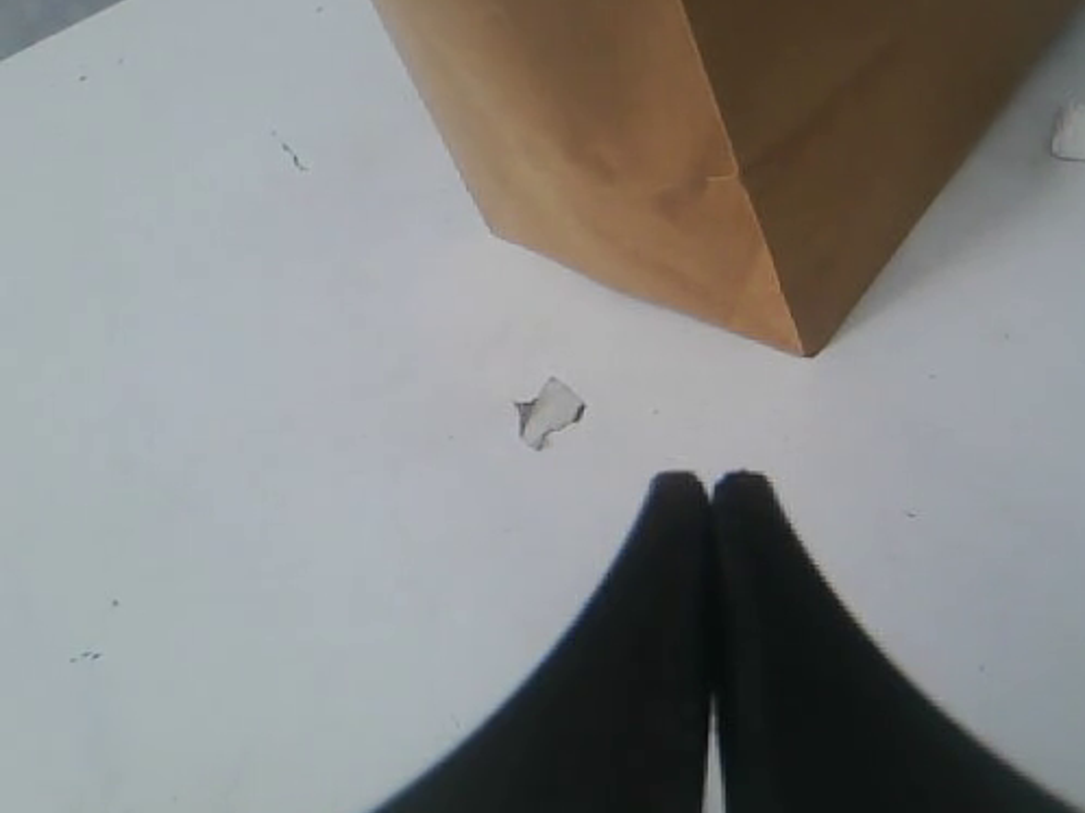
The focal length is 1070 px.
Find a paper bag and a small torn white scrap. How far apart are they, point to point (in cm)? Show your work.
Paper bag: at (709, 29), depth ≈ 23.7 cm
Small torn white scrap: at (558, 406), depth ≈ 31.7 cm
Difference across the image ≈ 10.3 cm
Depth difference = 31.7 - 23.7 = 8.0 cm
Total distance = sqrt(difference across the image^2 + depth difference^2) = sqrt(10.3^2 + 8.0^2) = 13.0 cm
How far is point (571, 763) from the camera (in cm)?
6.6
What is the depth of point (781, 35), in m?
0.26
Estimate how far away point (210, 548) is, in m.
0.31
